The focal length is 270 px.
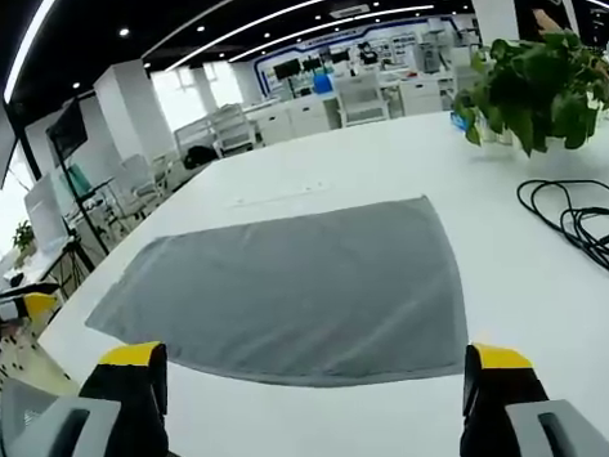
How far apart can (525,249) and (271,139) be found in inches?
116.92

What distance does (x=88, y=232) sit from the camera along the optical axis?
190.3cm

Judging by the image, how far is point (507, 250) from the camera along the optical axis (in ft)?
0.989

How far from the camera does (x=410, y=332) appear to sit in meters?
0.265

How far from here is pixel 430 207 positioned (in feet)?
1.450

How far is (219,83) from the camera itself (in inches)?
233.88

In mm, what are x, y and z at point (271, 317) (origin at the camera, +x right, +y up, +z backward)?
(-44, -118, -349)

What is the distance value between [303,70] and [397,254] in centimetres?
609.0

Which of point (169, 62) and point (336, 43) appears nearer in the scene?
point (169, 62)

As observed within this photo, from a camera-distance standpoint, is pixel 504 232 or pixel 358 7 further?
pixel 358 7

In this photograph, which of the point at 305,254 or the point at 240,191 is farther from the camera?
the point at 240,191

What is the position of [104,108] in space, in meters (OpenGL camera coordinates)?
(-3.516, 2.100, -3.526)

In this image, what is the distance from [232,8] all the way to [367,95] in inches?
135.69

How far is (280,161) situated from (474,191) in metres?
0.676

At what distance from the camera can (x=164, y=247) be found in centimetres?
64.6

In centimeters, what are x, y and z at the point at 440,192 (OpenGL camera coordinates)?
(25.9, 6.9, -47.3)

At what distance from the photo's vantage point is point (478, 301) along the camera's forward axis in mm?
261

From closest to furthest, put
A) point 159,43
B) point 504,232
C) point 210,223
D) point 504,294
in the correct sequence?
point 504,294 → point 504,232 → point 210,223 → point 159,43

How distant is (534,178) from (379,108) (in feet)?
7.830

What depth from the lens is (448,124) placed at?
0.816 m

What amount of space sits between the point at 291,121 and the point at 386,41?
15.443 ft

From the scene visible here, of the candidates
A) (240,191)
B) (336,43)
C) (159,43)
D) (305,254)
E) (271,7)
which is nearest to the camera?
(305,254)

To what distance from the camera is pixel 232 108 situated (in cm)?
288.0
